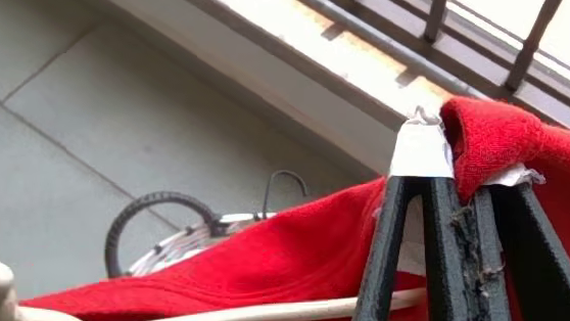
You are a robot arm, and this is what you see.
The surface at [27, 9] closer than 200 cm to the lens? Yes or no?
yes
